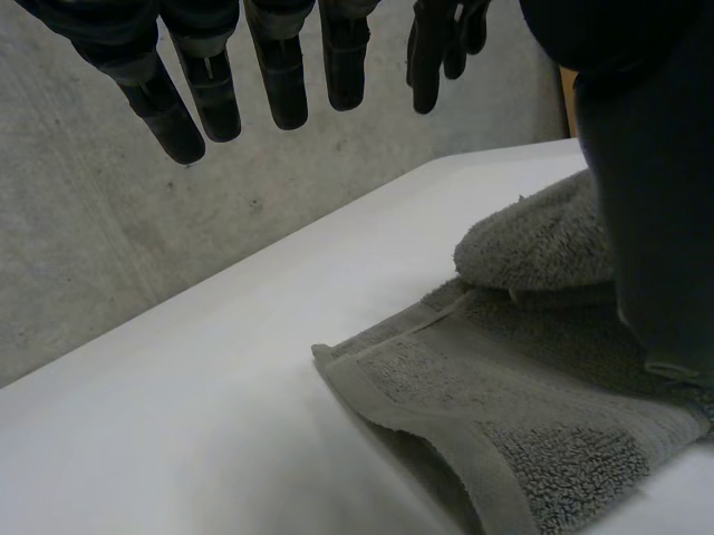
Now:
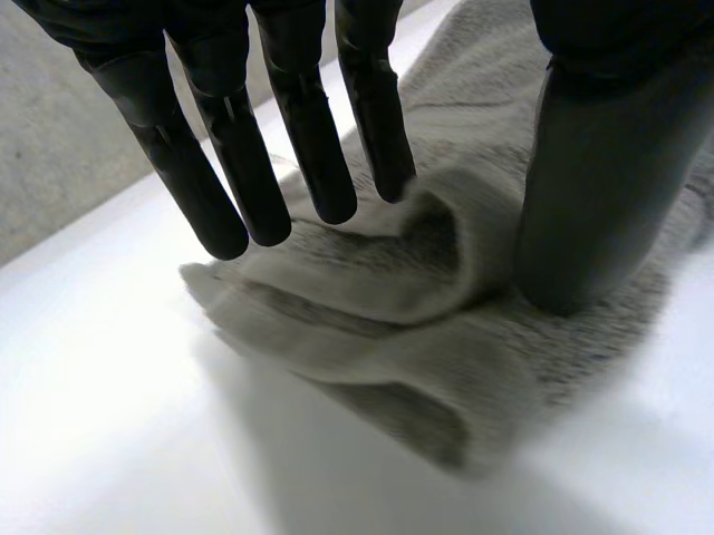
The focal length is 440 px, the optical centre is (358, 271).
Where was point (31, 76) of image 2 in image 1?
out of view
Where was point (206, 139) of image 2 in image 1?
[158, 306]
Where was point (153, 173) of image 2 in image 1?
[95, 340]
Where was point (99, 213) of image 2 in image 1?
[23, 388]
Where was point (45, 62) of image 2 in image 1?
[0, 235]
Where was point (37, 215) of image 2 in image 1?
out of view
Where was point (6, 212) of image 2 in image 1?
out of view
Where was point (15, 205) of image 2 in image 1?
out of view
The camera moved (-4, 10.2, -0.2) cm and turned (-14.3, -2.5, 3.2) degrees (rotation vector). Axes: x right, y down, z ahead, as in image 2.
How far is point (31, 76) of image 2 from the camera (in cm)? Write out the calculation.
In image 1: out of view, so can't triangulate
Estimated depth: about 53.1 cm
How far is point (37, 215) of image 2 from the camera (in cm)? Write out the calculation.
In image 1: out of view, so can't triangulate
Estimated depth: about 56.8 cm
